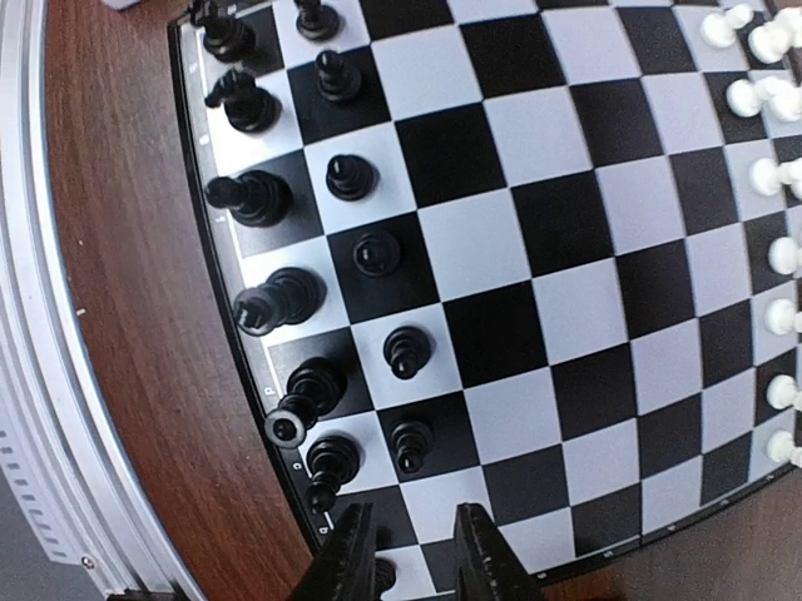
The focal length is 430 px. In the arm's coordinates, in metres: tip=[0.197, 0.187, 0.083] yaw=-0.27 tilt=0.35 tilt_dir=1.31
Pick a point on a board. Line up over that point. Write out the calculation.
Board: pixel (526, 226)
Spot straight below the gripper: (414, 454)
Offset right in the picture: about 0.040 m
Offset up in the picture: about 0.074 m
Picture right, in the arm's axes = (cos(yaw), sin(yaw)) = (cos(-0.27), sin(-0.27)) = (0.964, -0.267)
Picture up, in the arm's axes = (-sin(yaw), cos(yaw)) = (0.267, 0.964)
Move = offset right * picture right + offset up * picture up = 0.040 * (0.964, -0.267) + 0.074 * (0.267, 0.964) = (0.058, 0.061) m
Goal = tip + move = (0.197, 0.187) + (0.058, 0.061) = (0.255, 0.248) m
Length of the move = sqrt(0.058^2 + 0.061^2) = 0.084 m
Lined up to begin with (within 0.02 m)? 0.084 >= 0.02, so no
